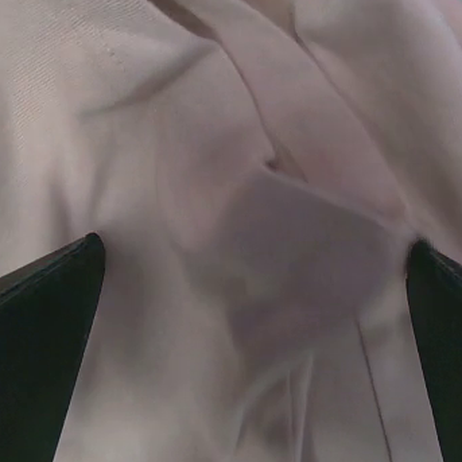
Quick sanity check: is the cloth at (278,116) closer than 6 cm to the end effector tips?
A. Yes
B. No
A
